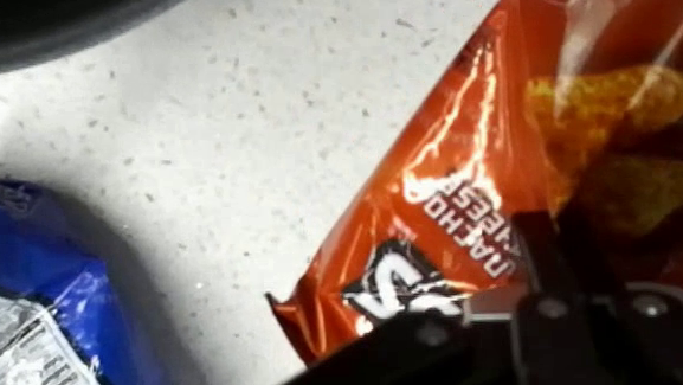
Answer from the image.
What distance separates pixel (502, 147) from the camera? A rough figure will do. Tell me briefly.
Roughly 161 mm from the viewpoint.
Distance of pixel (274, 107) from camera < 100 mm? (yes/no)
No
How long would a straight line from pixel (529, 96) to pixel (284, 50) be? A rough figure will do. Tell me briefly.
Straight line: 109 mm.
Would you say pixel (284, 50) is behind pixel (529, 96), depth-wise, from the camera's view? (yes/no)
Yes
Distance from pixel (274, 107) to pixel (333, 37)? A rough figure will do. Tell me briefly.
roughly 29 mm
